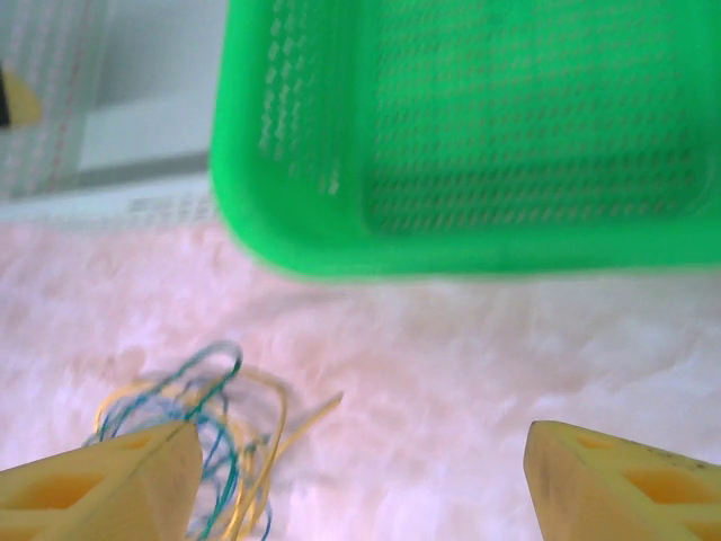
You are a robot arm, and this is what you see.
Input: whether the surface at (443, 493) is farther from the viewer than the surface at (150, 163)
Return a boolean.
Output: false
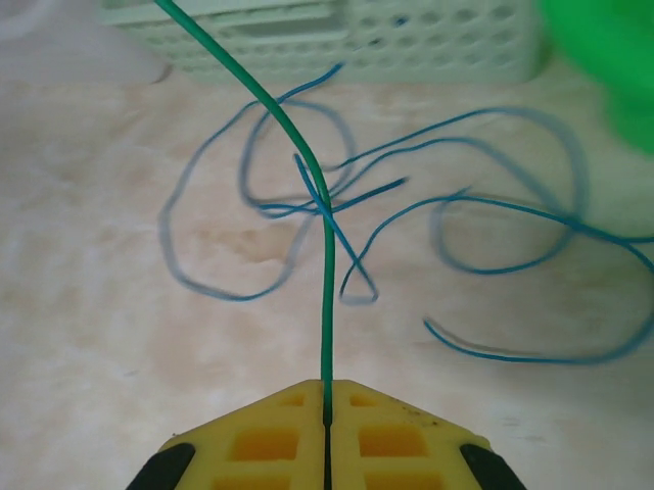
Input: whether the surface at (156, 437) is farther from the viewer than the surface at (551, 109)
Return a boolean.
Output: true
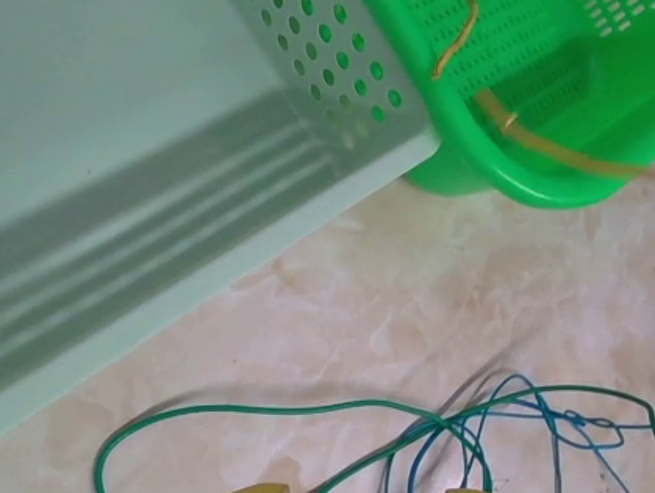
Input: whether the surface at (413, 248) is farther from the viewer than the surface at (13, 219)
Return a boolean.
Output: true
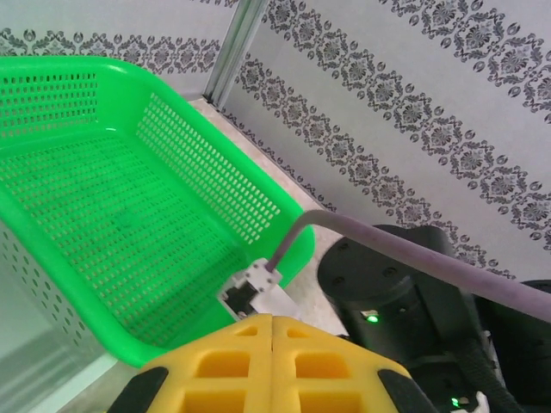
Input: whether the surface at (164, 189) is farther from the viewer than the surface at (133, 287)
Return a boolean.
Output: true
